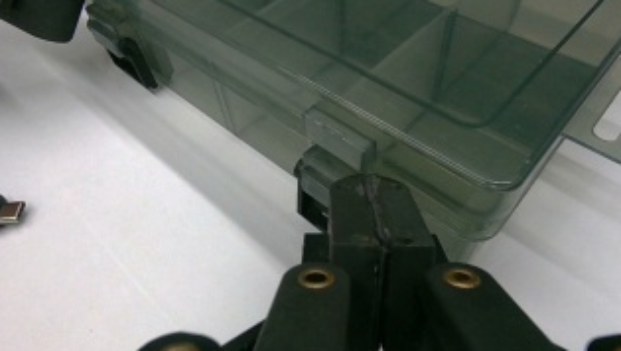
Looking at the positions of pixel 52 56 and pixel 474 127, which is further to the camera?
pixel 52 56

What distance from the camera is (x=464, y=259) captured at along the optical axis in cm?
9.8

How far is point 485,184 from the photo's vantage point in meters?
0.085

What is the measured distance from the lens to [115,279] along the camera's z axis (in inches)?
5.27

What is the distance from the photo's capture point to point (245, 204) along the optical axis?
0.485 feet

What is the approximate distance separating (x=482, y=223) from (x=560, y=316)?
49 millimetres

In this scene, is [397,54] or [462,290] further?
[397,54]

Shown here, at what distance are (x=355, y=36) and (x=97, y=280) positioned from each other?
0.425ft

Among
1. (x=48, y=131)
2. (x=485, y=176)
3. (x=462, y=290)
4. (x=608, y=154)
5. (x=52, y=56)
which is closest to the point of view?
(x=462, y=290)

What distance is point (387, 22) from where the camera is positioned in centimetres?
15.9

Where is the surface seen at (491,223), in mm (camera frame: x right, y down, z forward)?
(41, 11, 94)

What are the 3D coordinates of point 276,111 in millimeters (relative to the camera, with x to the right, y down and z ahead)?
(-10, -19, 126)

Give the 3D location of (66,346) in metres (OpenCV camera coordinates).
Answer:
(-0.069, 0.048, 0.122)

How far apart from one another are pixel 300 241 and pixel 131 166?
0.236 ft

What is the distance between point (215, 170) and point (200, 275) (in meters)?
0.041

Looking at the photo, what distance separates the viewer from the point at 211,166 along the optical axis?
15.9 centimetres

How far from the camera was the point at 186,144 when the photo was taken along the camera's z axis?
16.7 centimetres

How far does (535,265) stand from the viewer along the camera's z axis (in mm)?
126

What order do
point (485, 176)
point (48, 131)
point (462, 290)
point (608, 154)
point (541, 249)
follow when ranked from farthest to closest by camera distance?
point (48, 131) > point (541, 249) > point (608, 154) > point (485, 176) > point (462, 290)

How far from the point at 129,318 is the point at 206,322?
23 millimetres

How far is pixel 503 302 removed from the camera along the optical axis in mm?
61

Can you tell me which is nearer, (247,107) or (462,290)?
(462,290)
